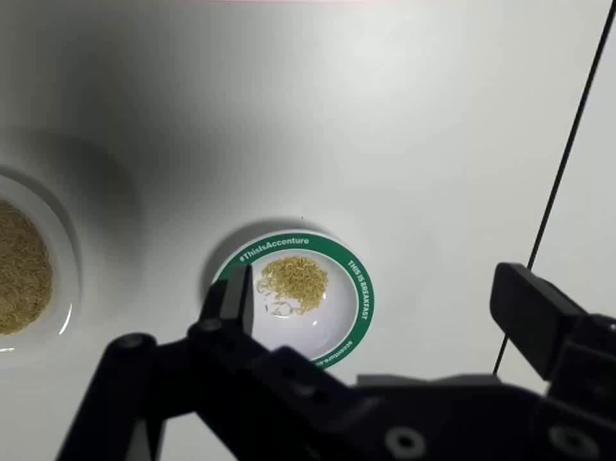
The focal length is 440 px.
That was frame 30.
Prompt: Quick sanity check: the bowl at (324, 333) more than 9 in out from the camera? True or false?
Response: True

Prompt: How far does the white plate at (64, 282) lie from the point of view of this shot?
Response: Around 17 in

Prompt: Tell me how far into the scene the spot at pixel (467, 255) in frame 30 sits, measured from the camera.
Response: Around 19 in

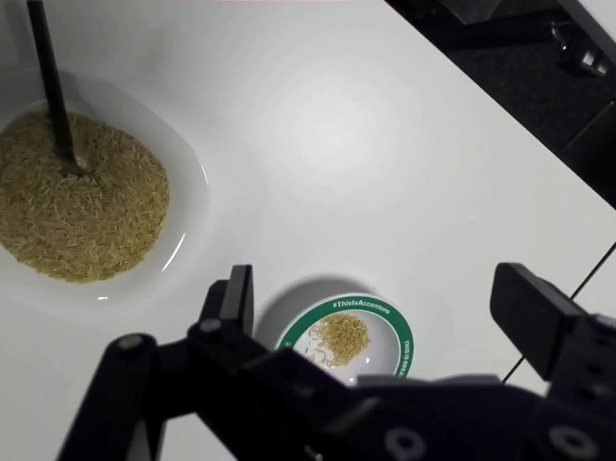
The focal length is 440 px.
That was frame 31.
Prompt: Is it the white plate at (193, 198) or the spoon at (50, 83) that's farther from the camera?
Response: The white plate

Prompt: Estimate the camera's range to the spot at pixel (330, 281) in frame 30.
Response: Around 18 in

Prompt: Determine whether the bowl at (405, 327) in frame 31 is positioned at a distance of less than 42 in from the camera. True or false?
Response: True

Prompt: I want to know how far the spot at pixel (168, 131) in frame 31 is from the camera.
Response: Around 15 in

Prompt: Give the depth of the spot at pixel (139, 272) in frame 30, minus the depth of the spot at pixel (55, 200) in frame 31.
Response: 3 in

